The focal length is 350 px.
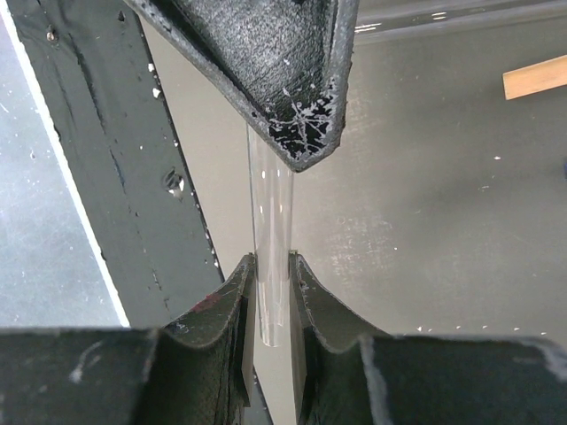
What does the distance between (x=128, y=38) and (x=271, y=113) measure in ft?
0.73

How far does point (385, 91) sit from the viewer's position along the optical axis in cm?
19.0

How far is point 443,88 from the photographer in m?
0.18

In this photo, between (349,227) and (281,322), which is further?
(349,227)

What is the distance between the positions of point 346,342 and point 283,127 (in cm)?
4.7

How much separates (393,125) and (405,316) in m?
0.12

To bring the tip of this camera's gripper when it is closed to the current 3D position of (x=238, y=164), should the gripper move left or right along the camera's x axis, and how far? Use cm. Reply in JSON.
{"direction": "left", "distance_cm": 2.7}

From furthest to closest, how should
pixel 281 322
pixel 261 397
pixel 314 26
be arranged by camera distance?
pixel 261 397 → pixel 281 322 → pixel 314 26

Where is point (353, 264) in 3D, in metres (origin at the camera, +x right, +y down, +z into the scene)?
(0.045, 0.031, 0.224)

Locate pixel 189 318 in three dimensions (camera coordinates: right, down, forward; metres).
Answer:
(-0.022, 0.024, 0.082)

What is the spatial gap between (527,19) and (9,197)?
1.409 feet

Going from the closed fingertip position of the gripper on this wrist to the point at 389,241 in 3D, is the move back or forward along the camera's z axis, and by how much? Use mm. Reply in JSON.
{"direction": "forward", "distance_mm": 62}

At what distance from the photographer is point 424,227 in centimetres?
20.1

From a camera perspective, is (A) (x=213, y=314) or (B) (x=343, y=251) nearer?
(A) (x=213, y=314)

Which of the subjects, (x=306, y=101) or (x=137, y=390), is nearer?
(x=137, y=390)

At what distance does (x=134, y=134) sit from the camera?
0.26 metres

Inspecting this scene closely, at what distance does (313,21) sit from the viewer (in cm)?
6.7

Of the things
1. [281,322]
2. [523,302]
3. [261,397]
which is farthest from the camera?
[261,397]

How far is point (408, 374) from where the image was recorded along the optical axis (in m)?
0.03

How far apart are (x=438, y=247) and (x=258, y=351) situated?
0.16m

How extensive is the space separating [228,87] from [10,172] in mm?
356

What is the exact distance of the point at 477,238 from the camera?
191mm

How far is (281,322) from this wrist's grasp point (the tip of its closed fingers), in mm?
37

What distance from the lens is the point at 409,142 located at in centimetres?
19.2

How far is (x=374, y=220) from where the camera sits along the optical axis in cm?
21.1

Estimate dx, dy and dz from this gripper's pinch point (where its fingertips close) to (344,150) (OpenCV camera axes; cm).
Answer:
(4.0, -5.9, 5.8)

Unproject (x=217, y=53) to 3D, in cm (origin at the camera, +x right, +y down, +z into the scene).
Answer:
(-1.4, -3.3, 7.1)
